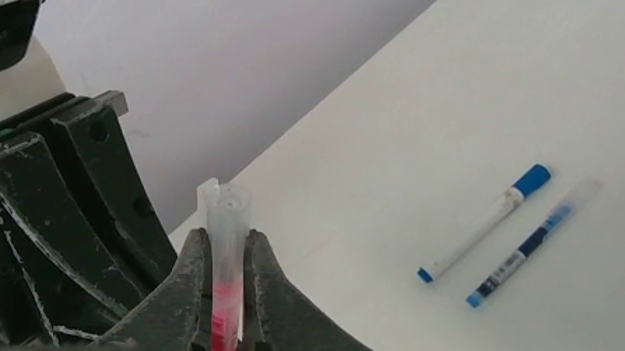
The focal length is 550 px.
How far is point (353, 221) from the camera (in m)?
0.576
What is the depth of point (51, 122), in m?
0.195
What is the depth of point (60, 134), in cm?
19.3
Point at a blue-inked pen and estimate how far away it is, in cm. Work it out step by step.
Position in the image: (589, 188)
Endpoints: (469, 304), (594, 180)
Size in pixels = √((594 − 469)² + (304 − 180)²) = 176 px
True size ≈ 14.9 cm
Distance = focal length × true size / size in pixels = 550 × 14.9 / 176 = 46.6 cm
